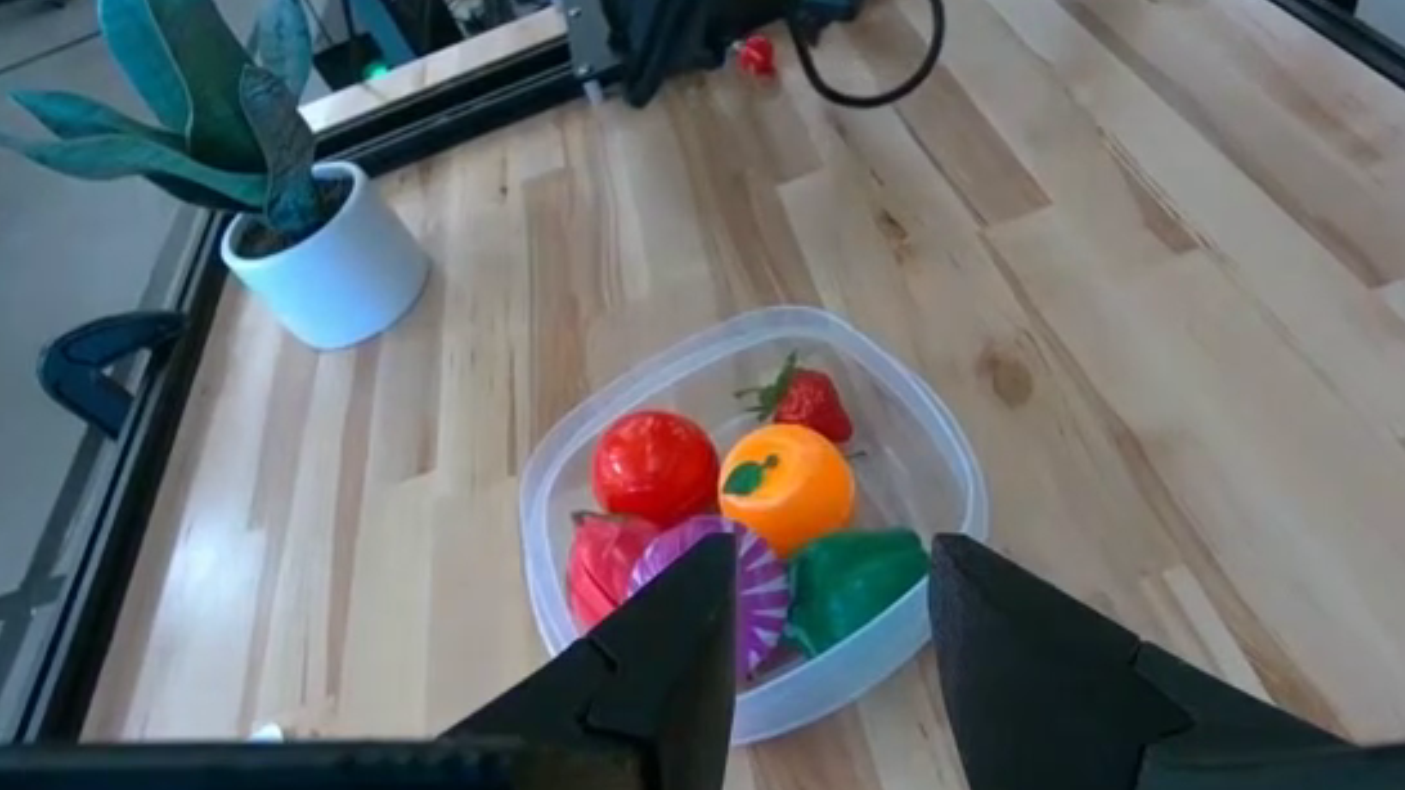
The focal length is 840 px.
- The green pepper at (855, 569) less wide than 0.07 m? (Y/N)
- Y
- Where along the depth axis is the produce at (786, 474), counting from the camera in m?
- approximately 0.296 m
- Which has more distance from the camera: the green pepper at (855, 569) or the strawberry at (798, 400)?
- the strawberry
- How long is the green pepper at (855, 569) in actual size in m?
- approximately 0.051 m
